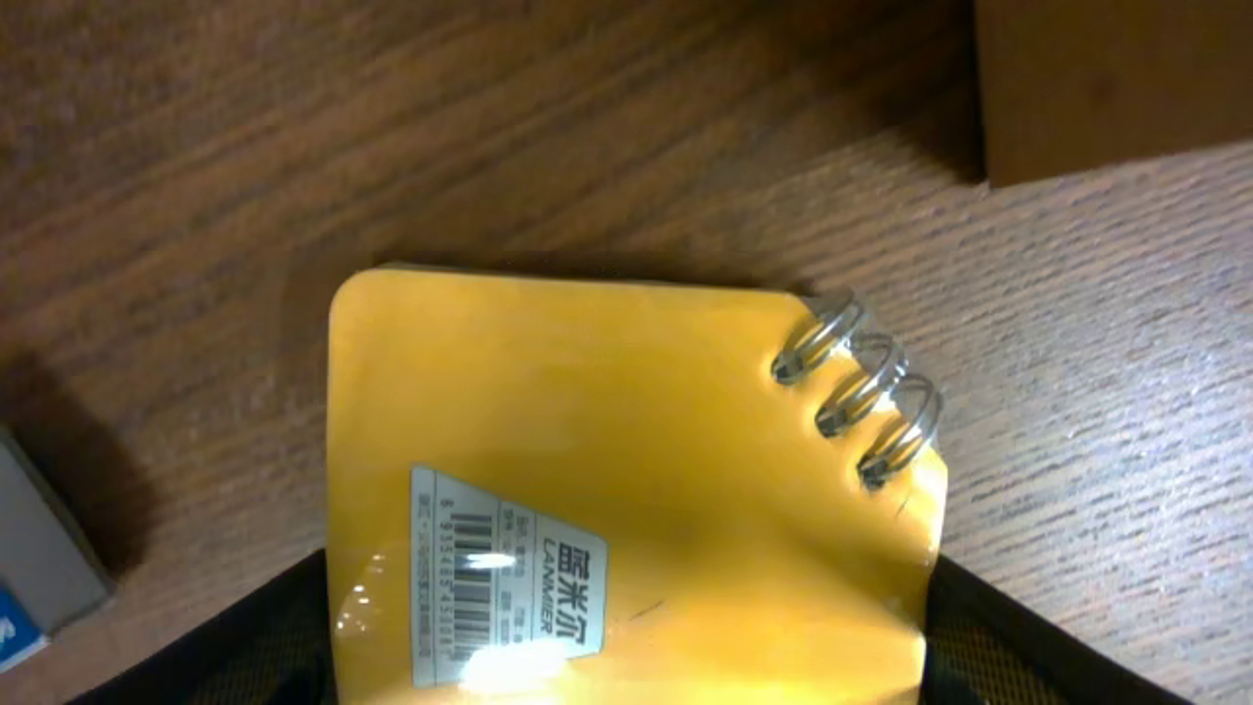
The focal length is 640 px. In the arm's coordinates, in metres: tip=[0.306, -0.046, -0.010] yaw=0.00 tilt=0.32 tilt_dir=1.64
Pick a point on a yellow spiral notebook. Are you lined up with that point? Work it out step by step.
Yellow spiral notebook: pixel (637, 470)
Where the gripper would land: (622, 578)
Error right in the picture ≈ 0.002 m
Error up in the picture ≈ 0.021 m
Picture right, in the arm's axes = (cos(yaw), sin(yaw)) = (cos(0.00), sin(0.00)) = (1.000, 0.000)
Picture up, in the arm's axes = (-sin(yaw), cos(yaw)) = (0.000, 1.000)
Move = error right × picture right + error up × picture up = 0.002 × (1.000, 0.000) + 0.021 × (0.000, 1.000) = (0.002, 0.021) m
Goal = tip + move = (0.306, -0.046) + (0.002, 0.021) = (0.308, -0.025) m
Length of the move = √(0.002² + 0.021²) = 0.021 m
Lined up (within 0.02 m)? 0.021 ≥ 0.02, so no
